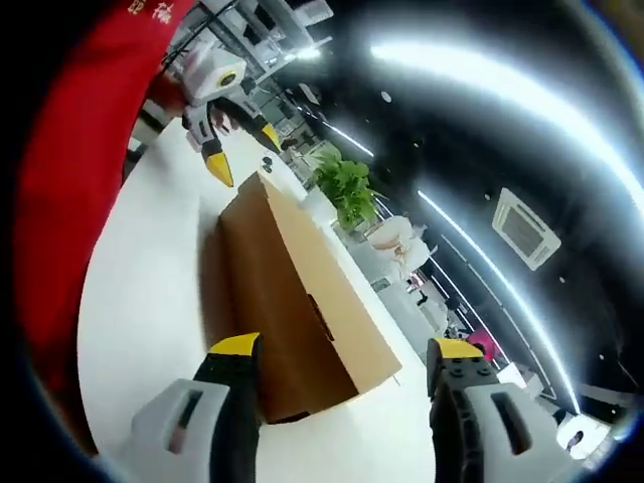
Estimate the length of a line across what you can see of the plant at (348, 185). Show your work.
Actual span: about 18.8 cm
Opposite edges: (329, 198), (369, 173)
Apparent span = sqrt((369 - 329)^2 + (198 - 173)^2) = 47 px
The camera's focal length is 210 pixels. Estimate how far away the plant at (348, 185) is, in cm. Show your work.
Distance = focal length * actual span / apparent span = 210 * 18.8 / 47 = 84.0 cm
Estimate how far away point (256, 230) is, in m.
0.219
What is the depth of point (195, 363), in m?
0.113
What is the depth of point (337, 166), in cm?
81.3
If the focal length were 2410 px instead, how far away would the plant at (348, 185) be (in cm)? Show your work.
Distance = focal length * actual span / apparent span = 2410 * 18.8 / 47 = 964.0 cm
